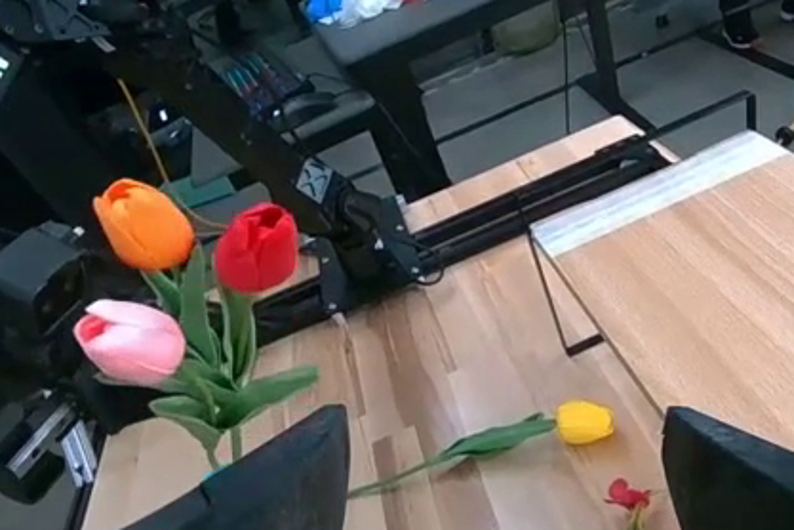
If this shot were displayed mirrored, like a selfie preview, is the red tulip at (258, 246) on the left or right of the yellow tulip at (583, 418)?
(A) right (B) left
A

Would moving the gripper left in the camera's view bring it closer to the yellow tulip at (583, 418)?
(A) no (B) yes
A

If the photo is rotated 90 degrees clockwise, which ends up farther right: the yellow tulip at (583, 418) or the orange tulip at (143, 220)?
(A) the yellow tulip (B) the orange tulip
B

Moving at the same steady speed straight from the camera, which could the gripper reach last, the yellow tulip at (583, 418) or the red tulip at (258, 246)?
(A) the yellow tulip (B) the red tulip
A

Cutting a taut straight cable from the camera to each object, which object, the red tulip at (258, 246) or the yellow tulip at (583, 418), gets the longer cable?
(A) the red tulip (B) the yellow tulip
B

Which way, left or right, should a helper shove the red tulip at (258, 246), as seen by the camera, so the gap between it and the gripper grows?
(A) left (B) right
A

